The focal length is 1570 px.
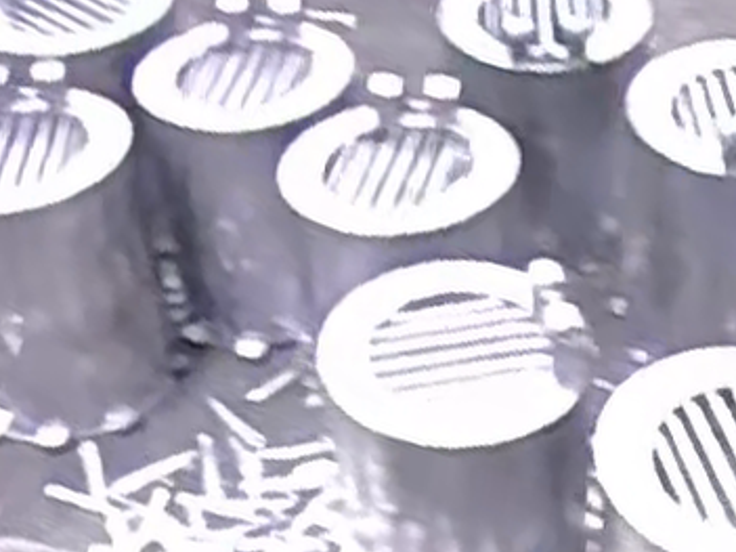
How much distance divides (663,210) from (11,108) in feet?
0.875

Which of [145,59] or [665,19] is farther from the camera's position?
[665,19]

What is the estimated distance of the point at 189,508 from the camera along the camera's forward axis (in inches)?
24.29

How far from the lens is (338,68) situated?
659 millimetres

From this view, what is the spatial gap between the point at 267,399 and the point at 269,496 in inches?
2.31

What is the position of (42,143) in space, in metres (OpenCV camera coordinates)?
(-0.129, -0.052, 0.635)

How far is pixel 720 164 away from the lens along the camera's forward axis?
1.902ft

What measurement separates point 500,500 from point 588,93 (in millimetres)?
203

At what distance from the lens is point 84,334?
631 mm

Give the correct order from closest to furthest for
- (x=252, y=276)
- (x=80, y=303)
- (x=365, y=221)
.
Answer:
(x=365, y=221) → (x=80, y=303) → (x=252, y=276)

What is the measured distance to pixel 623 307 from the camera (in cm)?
67.8

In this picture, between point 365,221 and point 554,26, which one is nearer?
point 365,221

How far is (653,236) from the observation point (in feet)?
2.081

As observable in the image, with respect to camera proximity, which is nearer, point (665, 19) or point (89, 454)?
point (89, 454)

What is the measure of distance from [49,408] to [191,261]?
3.56 inches

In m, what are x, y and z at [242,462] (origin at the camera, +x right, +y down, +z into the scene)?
(-0.050, 0.075, 0.634)

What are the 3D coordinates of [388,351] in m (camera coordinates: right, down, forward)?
(0.007, 0.025, 0.521)

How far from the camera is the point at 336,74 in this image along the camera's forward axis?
2.150 ft

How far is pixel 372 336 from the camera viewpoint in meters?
0.521

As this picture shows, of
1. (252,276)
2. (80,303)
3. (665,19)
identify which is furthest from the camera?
(665,19)

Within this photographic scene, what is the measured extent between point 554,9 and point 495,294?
202mm

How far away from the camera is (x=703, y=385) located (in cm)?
48.4

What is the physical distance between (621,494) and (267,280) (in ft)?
0.906
